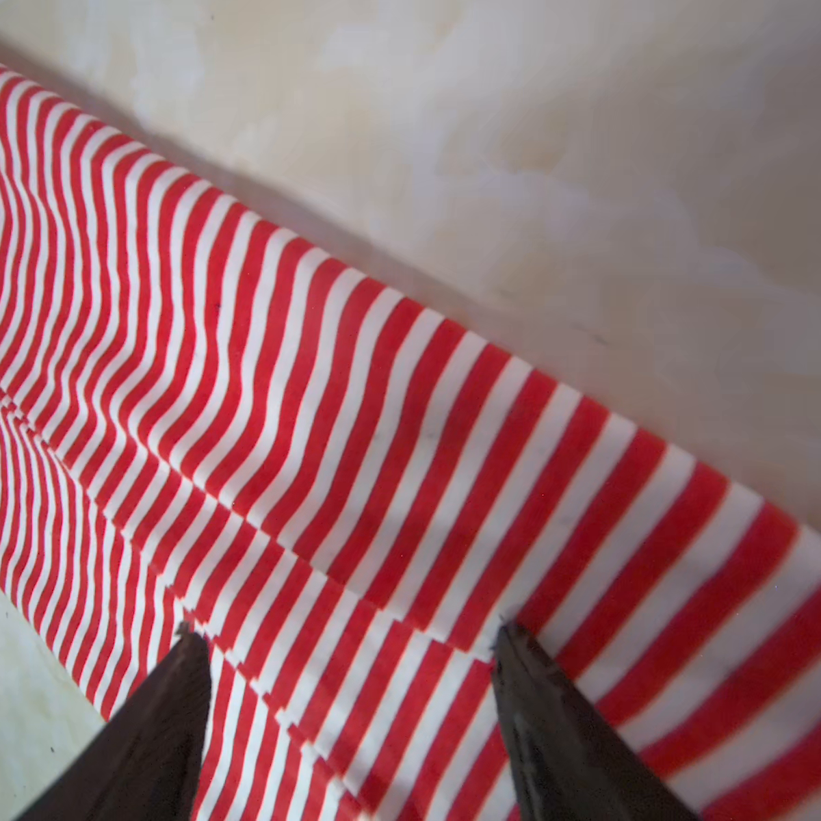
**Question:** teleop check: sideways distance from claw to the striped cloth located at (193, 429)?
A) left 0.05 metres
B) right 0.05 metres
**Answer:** A

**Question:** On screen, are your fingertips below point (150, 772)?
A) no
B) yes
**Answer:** A

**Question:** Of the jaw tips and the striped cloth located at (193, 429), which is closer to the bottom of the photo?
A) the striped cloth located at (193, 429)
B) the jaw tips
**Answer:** B

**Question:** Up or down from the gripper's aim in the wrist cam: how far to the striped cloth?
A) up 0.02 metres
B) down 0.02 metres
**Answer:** A

